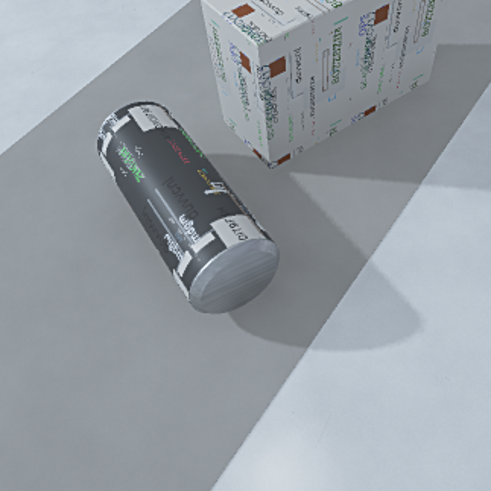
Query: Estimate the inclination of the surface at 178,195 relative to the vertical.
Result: 80°.
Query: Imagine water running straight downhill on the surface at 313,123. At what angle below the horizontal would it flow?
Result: 90°.
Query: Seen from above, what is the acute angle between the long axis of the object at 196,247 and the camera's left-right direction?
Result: 59°.
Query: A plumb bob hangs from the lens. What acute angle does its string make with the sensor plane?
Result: 55°.
